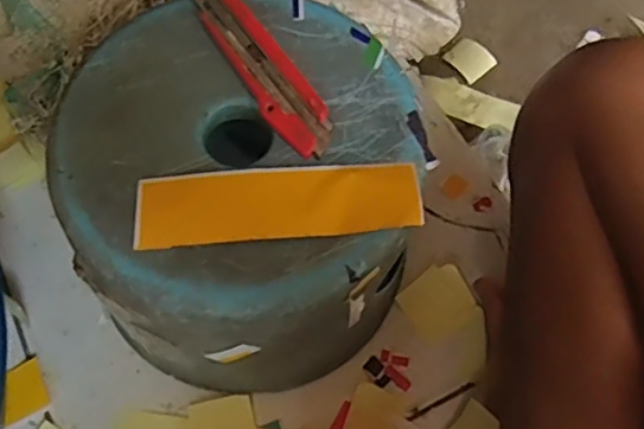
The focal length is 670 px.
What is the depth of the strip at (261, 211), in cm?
37.8
